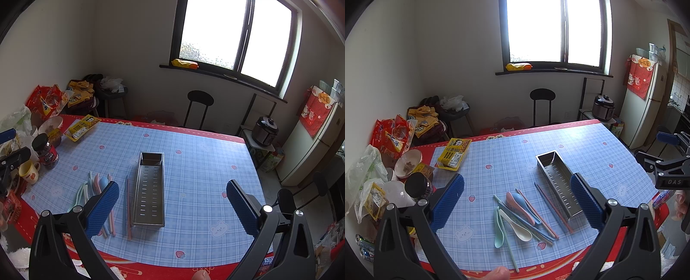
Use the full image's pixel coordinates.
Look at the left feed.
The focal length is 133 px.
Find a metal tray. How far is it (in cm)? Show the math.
Pixel: (150, 189)
Endpoints: (135, 189), (164, 190)
Span in pixels = √((164 - 135)² + (190 - 189)²) = 29 px
Real span ≈ 9.7 cm
Depth = focal length × real span / span in pixels = 133 × 9.7 / 29 = 44.5 cm
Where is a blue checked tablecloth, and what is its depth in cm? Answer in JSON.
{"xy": [194, 172], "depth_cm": 51.4}
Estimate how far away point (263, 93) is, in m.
1.155
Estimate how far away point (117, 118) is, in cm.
145.8
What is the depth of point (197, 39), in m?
1.001
